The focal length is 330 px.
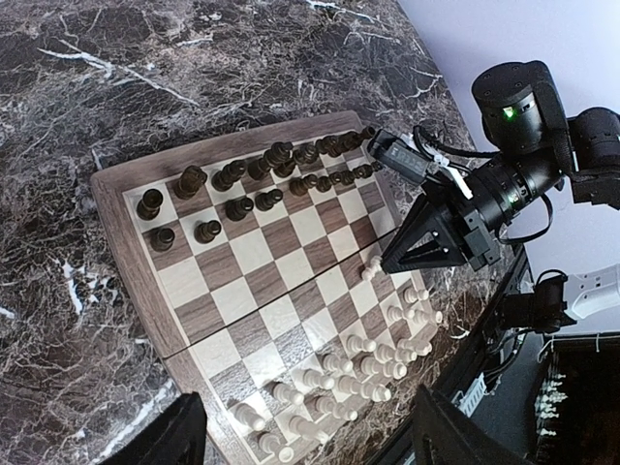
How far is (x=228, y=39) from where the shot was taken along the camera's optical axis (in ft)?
1.04

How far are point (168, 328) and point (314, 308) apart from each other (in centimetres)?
12.7

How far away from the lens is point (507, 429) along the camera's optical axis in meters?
0.51

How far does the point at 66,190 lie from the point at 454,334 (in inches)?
19.80

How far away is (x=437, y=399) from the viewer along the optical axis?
0.08m

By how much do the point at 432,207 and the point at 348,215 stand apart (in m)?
0.09

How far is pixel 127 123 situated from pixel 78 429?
0.25m

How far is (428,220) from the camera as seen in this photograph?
0.28 metres

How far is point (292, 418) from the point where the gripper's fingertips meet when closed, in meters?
0.19

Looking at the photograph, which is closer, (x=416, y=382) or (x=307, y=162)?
(x=307, y=162)

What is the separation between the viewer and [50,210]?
0.20m

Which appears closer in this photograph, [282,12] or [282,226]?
[282,226]

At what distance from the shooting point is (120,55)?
0.813 feet

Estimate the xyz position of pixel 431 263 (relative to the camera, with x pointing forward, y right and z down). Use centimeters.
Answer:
(30.0, 12.4, 2.9)

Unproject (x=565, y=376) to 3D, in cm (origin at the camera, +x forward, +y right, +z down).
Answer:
(66.3, 73.4, 39.6)

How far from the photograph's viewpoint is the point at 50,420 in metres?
0.17

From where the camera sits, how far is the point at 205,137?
0.29m

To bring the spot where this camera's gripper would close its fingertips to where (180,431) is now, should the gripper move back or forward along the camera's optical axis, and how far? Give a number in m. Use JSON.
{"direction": "back", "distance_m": 0.023}

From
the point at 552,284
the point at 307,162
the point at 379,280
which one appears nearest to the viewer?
the point at 307,162

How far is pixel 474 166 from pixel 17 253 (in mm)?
678

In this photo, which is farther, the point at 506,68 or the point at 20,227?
the point at 506,68

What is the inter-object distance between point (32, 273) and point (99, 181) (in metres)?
0.09

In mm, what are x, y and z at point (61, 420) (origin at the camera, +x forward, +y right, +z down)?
(177, -181, 141)

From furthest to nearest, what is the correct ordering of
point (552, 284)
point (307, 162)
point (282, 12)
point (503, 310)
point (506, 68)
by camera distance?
1. point (503, 310)
2. point (552, 284)
3. point (282, 12)
4. point (307, 162)
5. point (506, 68)

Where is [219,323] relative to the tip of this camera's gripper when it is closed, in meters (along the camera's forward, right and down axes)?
(0.146, -0.064, 0.013)

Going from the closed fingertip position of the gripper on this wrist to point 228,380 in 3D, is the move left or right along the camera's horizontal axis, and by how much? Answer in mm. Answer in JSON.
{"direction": "left", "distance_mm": 58}

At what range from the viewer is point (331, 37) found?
41.0cm
